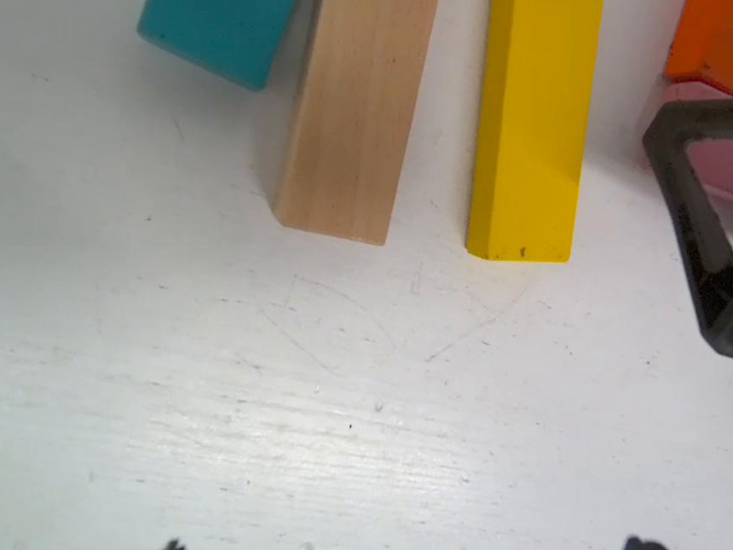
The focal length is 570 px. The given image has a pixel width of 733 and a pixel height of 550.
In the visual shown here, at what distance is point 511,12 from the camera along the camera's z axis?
0.494ft

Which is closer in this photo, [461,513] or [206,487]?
[206,487]

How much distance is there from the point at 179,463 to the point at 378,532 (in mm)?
66

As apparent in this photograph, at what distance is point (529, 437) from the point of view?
195 mm

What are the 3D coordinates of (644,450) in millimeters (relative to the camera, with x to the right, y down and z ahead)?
(106, 62, 210)

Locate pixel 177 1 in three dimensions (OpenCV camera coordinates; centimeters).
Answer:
(-4.1, -5.7, 13.0)

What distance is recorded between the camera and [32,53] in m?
0.135

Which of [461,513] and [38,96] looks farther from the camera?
[461,513]

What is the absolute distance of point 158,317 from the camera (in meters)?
0.155

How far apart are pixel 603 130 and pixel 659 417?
104 millimetres

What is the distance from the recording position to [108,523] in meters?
0.164

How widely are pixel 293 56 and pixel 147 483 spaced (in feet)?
0.376

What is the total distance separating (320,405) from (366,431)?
0.056 ft

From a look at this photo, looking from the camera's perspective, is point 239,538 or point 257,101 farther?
point 239,538

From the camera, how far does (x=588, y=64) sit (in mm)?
158

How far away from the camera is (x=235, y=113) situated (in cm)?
14.9

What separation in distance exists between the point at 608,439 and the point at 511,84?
0.127 m

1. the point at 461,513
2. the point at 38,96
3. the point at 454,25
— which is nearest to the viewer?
the point at 38,96

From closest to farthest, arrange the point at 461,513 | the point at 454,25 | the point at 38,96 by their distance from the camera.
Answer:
the point at 38,96 → the point at 454,25 → the point at 461,513

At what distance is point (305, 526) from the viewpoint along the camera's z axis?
18.0 centimetres

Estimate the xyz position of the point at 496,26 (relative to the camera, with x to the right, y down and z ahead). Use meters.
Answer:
(0.037, -0.066, 0.157)

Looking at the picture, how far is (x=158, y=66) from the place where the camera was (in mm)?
143

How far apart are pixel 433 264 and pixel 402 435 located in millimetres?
52
